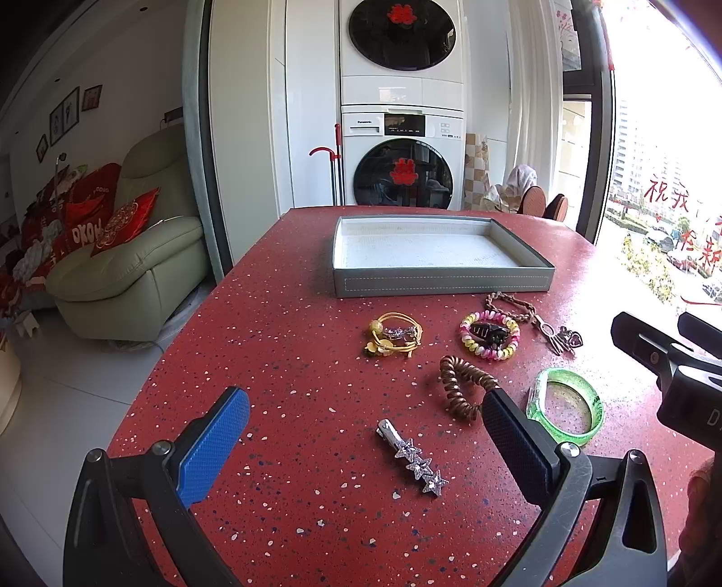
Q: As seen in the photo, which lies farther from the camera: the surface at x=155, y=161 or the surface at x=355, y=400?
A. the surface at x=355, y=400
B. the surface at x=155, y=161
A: B
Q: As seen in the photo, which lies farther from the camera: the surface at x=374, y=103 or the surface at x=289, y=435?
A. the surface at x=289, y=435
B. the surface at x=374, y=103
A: B
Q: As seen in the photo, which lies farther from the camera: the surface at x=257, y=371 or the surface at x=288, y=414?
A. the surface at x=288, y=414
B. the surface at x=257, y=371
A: B
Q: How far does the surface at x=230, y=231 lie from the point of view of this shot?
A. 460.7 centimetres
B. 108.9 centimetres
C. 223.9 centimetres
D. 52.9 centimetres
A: B
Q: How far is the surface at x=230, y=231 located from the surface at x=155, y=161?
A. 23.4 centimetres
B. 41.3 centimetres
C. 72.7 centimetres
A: C
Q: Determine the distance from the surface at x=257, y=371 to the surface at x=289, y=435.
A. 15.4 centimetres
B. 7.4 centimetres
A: B
